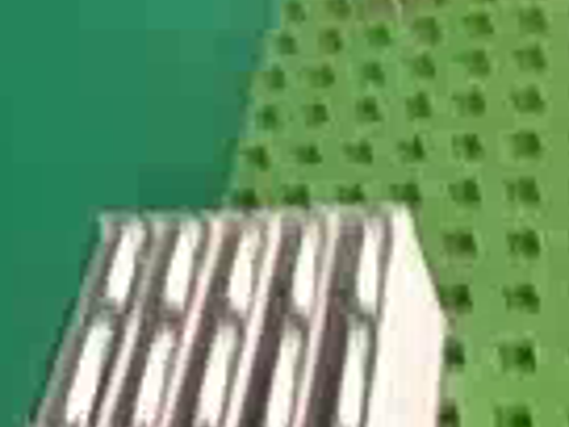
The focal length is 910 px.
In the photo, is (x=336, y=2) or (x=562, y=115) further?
(x=336, y=2)

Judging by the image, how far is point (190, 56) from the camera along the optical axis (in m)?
0.78

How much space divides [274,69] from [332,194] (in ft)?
0.60

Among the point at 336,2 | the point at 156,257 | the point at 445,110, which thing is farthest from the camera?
the point at 336,2

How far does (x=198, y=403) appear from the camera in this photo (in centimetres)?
52.7

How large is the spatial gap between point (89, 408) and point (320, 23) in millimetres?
518

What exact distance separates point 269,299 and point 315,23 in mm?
450

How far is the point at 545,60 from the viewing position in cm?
80.6

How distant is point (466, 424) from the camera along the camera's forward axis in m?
0.63

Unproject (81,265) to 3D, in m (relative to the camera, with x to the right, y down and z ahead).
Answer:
(-0.138, 0.035, 0.619)

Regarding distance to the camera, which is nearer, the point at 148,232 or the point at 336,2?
the point at 148,232

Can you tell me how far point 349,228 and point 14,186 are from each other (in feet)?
0.69

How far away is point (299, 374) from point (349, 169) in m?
0.32

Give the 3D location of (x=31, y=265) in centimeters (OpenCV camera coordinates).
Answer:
(-15.8, 3.3, 56.9)

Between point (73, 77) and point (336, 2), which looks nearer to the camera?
point (73, 77)

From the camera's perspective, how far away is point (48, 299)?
585 millimetres

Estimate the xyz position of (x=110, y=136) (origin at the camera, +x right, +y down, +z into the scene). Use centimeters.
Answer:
(-12.6, -5.6, 65.8)

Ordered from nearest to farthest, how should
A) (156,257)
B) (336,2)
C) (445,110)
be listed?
(156,257) < (445,110) < (336,2)

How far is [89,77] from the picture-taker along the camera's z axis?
63.8 cm

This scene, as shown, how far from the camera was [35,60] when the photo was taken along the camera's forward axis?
58.2 cm

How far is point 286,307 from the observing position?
553mm

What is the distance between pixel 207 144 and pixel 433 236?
21.6 centimetres

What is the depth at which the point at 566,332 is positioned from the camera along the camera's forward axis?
0.65m
